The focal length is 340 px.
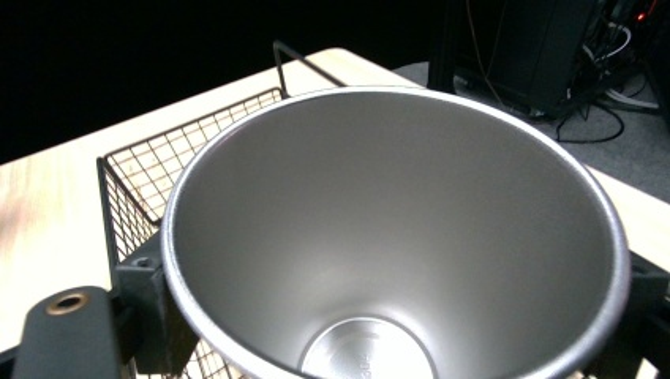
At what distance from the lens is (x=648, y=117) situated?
4.541 feet

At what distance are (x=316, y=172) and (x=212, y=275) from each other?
38 mm

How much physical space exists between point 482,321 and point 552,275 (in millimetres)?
27

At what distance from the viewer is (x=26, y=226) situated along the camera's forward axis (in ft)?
1.043

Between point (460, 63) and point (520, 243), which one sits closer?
point (520, 243)

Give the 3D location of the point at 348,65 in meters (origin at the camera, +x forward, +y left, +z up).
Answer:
(0.490, -0.020, 0.177)

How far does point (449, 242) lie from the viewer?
9.9 centimetres

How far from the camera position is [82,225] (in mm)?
310

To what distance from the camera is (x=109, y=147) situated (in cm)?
40.3

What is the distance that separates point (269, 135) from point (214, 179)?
1.7 cm

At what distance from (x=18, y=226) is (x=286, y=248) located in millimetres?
359

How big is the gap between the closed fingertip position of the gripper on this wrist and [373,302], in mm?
34

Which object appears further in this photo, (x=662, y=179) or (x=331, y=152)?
(x=662, y=179)

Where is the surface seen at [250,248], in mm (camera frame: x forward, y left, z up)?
(88, 21, -15)

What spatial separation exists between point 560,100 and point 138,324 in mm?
1630

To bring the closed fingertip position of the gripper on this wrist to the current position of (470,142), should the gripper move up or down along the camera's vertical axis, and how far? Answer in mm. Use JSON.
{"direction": "up", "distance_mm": 18}

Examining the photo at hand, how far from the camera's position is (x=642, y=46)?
1456 mm

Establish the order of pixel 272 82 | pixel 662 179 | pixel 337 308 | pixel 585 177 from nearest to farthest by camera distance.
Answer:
pixel 585 177 < pixel 337 308 < pixel 272 82 < pixel 662 179

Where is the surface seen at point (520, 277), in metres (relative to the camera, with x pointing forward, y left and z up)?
(0.081, -0.044, -0.021)

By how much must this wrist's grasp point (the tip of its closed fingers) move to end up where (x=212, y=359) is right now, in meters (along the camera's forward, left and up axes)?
(0.097, 0.084, -0.098)

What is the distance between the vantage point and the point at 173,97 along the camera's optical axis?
0.912 meters

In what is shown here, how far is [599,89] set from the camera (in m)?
1.413

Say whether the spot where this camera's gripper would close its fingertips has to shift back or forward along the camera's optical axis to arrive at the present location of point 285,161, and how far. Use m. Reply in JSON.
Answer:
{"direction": "back", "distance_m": 0.024}

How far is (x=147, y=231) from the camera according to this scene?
0.951 ft

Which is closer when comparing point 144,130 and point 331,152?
point 331,152

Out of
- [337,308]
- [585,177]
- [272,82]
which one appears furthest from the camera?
[272,82]

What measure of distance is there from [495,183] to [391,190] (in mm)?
28
